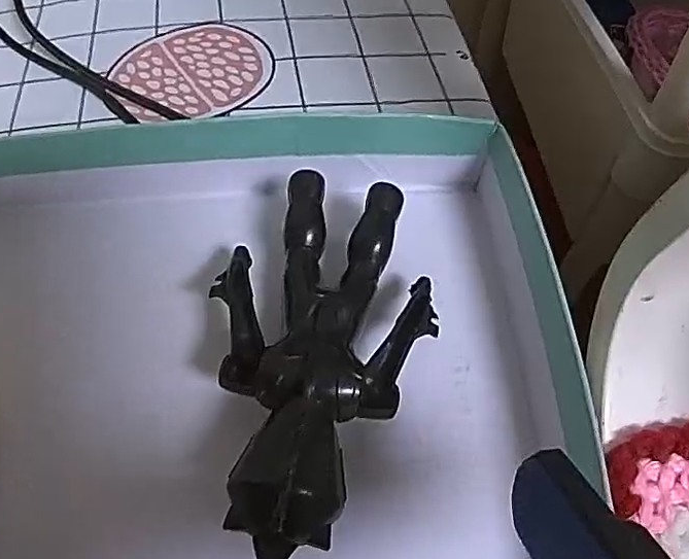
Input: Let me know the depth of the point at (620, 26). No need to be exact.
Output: around 338 mm
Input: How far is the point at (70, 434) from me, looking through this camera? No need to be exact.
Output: around 158 mm
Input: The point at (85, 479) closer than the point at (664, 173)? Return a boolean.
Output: true
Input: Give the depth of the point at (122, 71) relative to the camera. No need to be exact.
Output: around 239 mm
